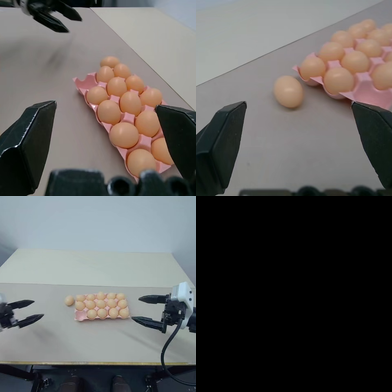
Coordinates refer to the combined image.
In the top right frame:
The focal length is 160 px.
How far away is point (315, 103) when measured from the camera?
223mm

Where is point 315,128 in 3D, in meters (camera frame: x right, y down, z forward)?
(0.026, 0.036, 0.193)

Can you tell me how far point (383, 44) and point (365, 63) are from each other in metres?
0.081

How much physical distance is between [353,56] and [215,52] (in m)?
0.256

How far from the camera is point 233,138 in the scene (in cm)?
7.7

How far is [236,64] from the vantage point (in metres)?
0.281

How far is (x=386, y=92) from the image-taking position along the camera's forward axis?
0.210 meters

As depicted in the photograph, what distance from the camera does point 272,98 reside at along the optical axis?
0.745 ft

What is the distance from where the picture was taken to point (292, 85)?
0.205 meters

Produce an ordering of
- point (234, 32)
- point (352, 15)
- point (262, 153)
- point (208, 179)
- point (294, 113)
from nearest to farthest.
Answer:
1. point (208, 179)
2. point (262, 153)
3. point (294, 113)
4. point (234, 32)
5. point (352, 15)

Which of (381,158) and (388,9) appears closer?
(381,158)

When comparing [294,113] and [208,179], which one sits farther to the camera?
[294,113]

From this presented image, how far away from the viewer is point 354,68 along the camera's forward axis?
22.3 centimetres

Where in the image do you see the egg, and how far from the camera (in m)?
(288,91), 0.201 m

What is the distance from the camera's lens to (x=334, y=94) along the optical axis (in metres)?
0.206

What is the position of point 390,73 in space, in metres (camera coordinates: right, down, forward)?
(0.122, -0.031, 0.207)

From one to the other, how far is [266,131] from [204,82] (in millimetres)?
139

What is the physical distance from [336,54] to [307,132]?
127 mm
